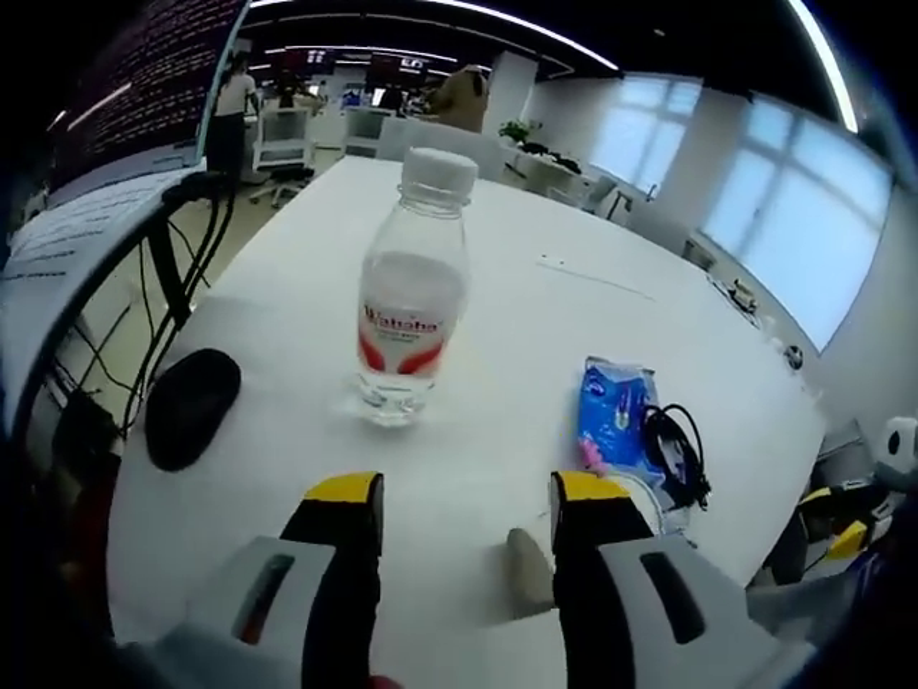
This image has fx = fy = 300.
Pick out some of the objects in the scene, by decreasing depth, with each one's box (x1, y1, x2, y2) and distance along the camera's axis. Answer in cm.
- green potted plant: [498, 121, 531, 146]; 299.9 cm
- white office chair: [594, 185, 634, 225]; 271.9 cm
- white office chair: [581, 175, 617, 214]; 223.7 cm
- white office chair: [343, 106, 394, 158]; 200.4 cm
- white office chair: [248, 108, 314, 208]; 175.1 cm
- white office chair: [627, 200, 690, 257]; 143.1 cm
- white office chair: [377, 119, 503, 181]; 84.7 cm
- blue tissue pack: [578, 357, 666, 494]; 25.9 cm
- black coiled cable: [643, 403, 711, 510]; 25.5 cm
- clear plastic water bottle: [357, 148, 478, 426]; 12.8 cm

